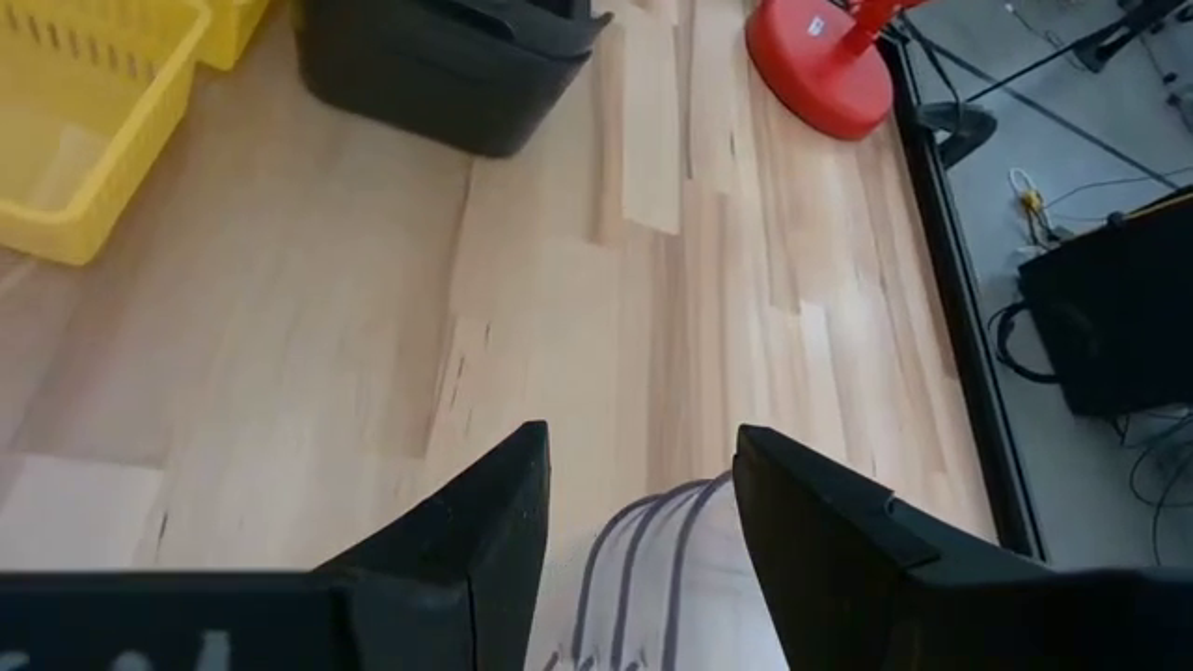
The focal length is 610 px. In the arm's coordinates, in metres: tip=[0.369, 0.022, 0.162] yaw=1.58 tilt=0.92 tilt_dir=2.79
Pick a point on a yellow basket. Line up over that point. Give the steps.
Yellow basket: pixel (97, 54)
Where the gripper would land: (440, 561)
Offset right in the picture ~ -0.176 m
Offset up in the picture ~ 0.193 m
Picture right, in the arm's axes = (cos(yaw), sin(yaw)) = (cos(1.58), sin(1.58)) = (-0.009, 1.000)
Picture up, in the arm's axes = (-sin(yaw), cos(yaw)) = (-1.000, -0.009)
Move = offset right * picture right + offset up * picture up = -0.176 * (-0.009, 1.000) + 0.193 * (-1.000, -0.009) = (-0.191, -0.178) m
Target = tip + move = (0.369, 0.022) + (-0.191, -0.178) = (0.178, -0.156) m
Distance to move = sqrt((-0.191)**2 + (-0.178)**2) = 0.261 m
Lined up before the move (within 0.02 m)? 0.261 >= 0.02, so no
